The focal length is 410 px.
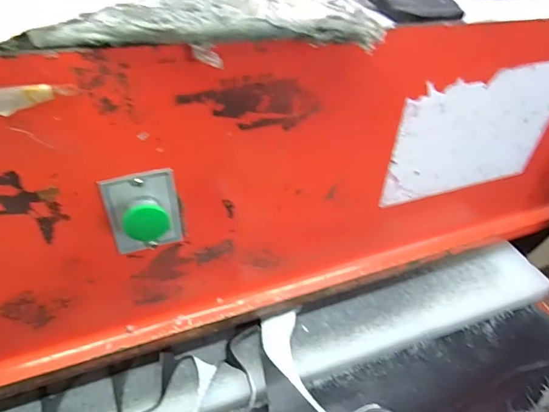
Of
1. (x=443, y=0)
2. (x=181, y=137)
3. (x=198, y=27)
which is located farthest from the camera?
(x=443, y=0)

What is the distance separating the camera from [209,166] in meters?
0.381

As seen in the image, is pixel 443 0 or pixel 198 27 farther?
pixel 443 0

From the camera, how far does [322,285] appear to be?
0.550m

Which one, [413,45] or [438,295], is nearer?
[413,45]

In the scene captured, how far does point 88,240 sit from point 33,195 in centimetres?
6.7

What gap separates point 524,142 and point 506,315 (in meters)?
0.273

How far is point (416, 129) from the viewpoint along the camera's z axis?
0.449 metres

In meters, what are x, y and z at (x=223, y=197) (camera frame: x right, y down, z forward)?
(-0.051, -0.009, 0.412)

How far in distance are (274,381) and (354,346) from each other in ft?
0.377

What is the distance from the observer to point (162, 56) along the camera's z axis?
30.4 centimetres

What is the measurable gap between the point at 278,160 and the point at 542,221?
511 millimetres

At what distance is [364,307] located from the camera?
1.931 ft

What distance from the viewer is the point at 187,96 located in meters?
0.331

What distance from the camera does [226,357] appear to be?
520 mm

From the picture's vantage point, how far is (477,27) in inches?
15.59

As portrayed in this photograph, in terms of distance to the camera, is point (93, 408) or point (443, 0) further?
point (93, 408)

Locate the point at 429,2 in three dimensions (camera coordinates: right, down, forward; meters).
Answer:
(0.151, -0.199, 0.393)

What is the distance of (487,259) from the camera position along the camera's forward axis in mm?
658

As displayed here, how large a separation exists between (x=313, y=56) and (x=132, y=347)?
0.372m

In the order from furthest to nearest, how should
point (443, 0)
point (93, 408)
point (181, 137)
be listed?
point (93, 408)
point (443, 0)
point (181, 137)

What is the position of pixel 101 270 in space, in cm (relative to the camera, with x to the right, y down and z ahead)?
(-17.3, 6.4, 42.0)

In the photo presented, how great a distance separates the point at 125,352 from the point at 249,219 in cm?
21.2
